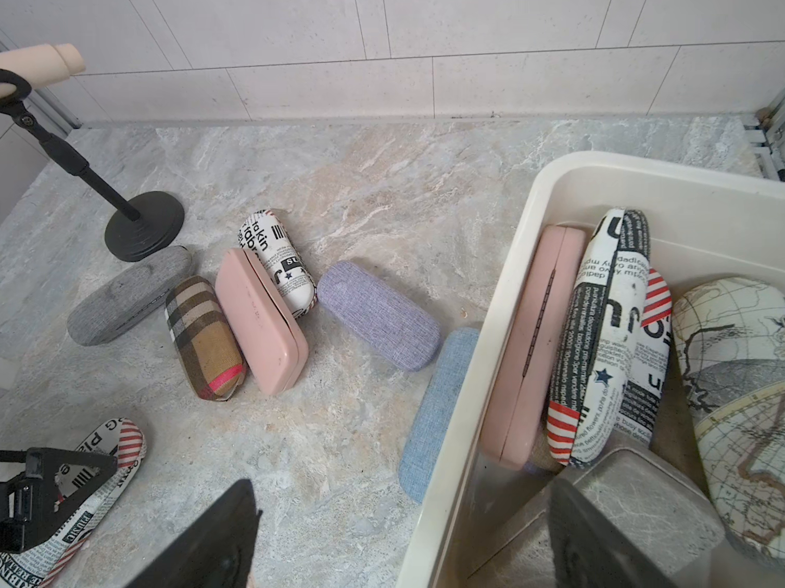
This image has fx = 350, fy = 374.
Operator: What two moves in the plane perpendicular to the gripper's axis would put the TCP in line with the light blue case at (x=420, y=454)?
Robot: It's 0.8 in right and 6.6 in down.
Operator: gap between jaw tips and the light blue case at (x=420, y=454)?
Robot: Around 9.0 in, I'd say.
